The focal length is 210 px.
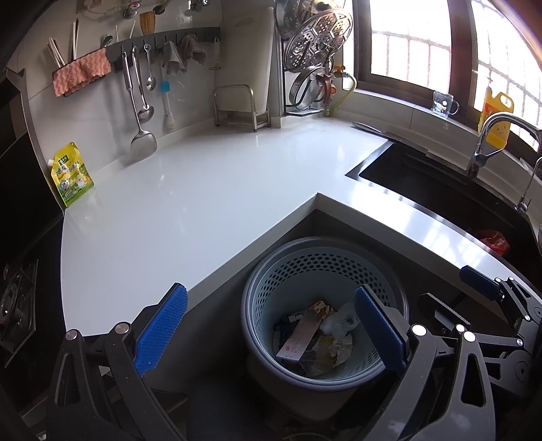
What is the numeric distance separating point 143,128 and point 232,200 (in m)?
0.511

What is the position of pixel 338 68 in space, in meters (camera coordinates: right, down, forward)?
(0.274, -0.643, 0.626)

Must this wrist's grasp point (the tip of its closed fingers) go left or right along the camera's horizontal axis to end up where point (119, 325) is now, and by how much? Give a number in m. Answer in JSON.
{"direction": "left", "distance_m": 0.065}

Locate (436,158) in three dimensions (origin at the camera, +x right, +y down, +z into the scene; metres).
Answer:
(0.581, -0.242, 0.529)

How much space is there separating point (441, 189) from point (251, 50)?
79.8cm

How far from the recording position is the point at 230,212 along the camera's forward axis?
0.339 m

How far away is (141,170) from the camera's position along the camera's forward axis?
0.513 meters

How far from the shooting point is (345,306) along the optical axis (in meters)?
0.431

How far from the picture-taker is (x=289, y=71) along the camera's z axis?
1.849ft

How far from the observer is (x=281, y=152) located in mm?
511

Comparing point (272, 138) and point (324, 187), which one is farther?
point (272, 138)

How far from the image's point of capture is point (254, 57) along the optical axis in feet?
1.641

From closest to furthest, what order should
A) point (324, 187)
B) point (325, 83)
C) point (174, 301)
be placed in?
point (174, 301), point (324, 187), point (325, 83)

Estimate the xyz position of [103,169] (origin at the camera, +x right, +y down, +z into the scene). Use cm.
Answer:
(-55.8, -19.0, 50.1)

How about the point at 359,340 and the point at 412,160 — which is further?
the point at 412,160

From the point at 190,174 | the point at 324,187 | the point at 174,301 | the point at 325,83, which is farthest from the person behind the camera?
the point at 325,83

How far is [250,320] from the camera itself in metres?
0.271

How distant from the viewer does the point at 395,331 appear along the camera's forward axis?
68 mm

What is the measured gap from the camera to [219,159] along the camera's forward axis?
0.497 m

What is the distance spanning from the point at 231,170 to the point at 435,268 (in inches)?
17.72

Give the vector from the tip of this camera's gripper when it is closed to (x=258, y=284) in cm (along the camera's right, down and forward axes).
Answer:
(-2.0, 5.8, 20.2)

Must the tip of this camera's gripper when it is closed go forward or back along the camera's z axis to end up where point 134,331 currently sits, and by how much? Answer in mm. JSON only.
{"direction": "back", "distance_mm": 65}

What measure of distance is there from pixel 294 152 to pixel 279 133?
0.563ft

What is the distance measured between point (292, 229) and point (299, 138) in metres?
0.360

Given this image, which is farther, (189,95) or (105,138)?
(189,95)

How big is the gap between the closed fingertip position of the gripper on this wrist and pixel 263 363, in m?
0.170

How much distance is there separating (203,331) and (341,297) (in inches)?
12.35
